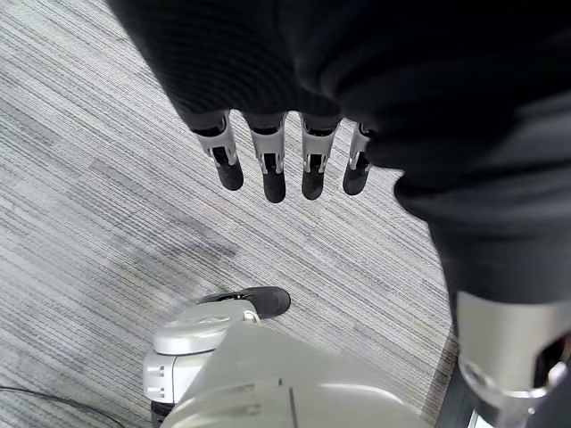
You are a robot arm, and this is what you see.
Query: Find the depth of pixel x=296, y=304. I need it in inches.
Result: 20.7
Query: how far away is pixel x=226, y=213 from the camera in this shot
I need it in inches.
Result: 20.9
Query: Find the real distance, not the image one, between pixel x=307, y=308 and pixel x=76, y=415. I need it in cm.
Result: 40.2
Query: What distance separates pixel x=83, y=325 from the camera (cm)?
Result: 45.0
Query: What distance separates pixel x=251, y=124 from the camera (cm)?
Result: 12.1
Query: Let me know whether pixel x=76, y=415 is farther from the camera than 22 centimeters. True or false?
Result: true
